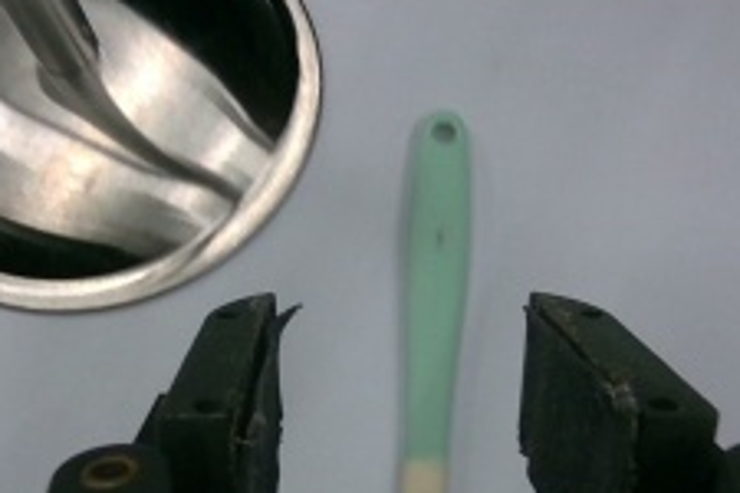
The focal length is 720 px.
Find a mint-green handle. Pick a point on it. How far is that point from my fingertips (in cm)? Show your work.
Where the fingertips would meet: at (405, 347), depth ≈ 11.4 cm
Mint-green handle: at (439, 202), depth ≈ 21.0 cm
Ahead = object depth - fingertip depth = 21.0 - 11.4 = 9.6 cm
Right of the fingertips ≈ 1.8 cm
Down from the fingertips ≈ -3.6 cm
Total distance = √(ahead² + right² + down²) = √(9.6² + 1.8² + (-3.6)²) = 10.4 cm
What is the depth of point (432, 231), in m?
0.208
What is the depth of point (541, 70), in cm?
22.6
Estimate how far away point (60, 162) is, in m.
0.211
